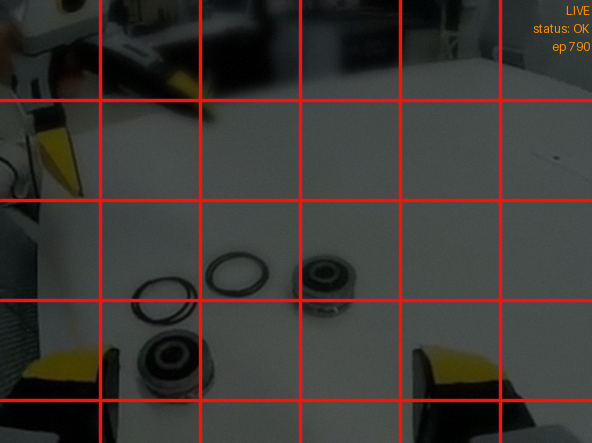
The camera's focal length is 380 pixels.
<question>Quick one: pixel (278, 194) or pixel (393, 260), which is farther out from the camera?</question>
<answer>pixel (278, 194)</answer>
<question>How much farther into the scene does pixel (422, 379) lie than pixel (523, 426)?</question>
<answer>1.8 inches</answer>
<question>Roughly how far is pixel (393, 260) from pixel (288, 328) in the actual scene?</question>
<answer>3.9 inches</answer>
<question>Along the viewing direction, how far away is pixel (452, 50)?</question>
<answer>82.4 inches</answer>
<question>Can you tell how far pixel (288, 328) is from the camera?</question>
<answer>9.1 inches</answer>
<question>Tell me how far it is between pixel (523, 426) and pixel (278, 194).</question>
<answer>11.9 inches</answer>
